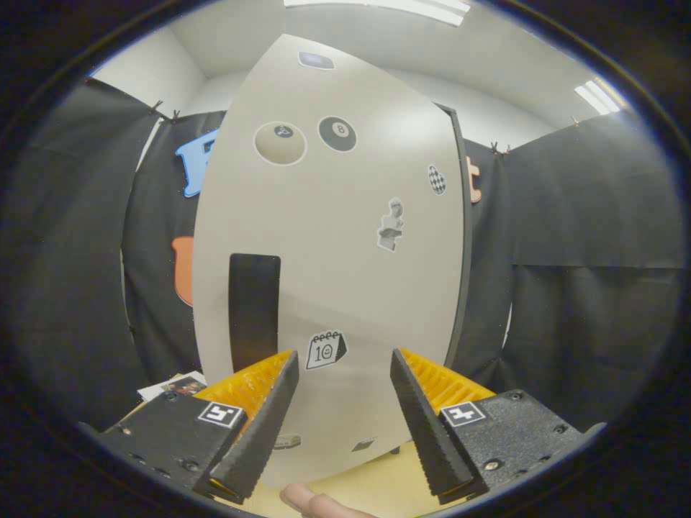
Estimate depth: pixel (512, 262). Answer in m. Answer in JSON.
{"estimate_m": 1.021}
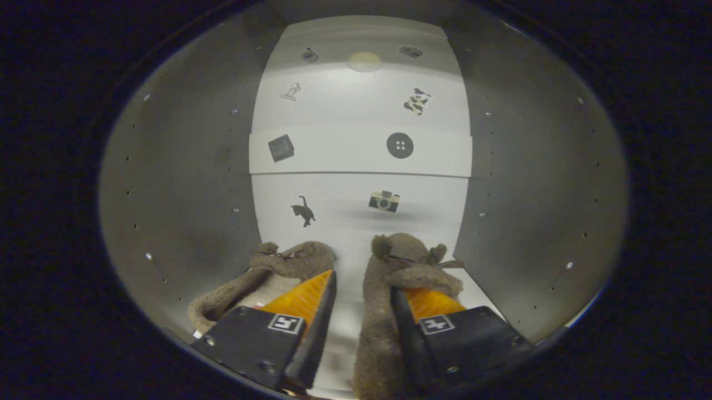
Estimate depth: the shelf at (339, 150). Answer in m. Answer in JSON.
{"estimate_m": 0.239}
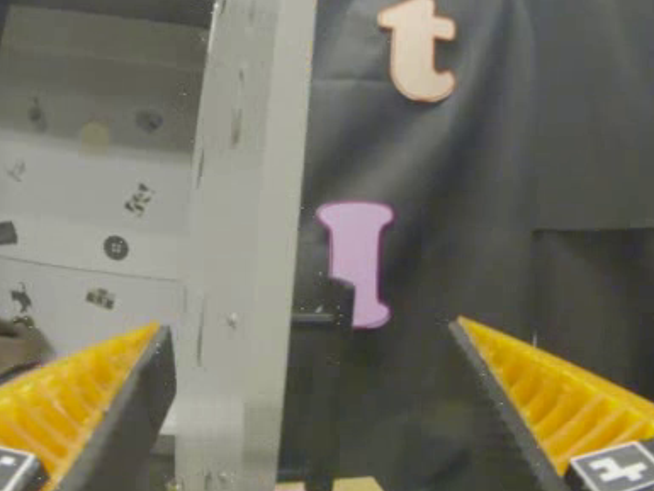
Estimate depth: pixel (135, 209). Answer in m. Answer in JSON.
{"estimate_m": 0.798}
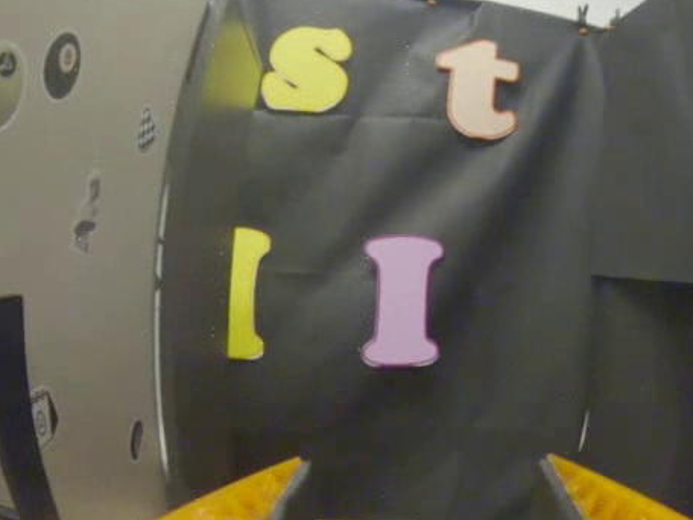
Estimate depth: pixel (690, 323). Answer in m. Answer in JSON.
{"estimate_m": 0.728}
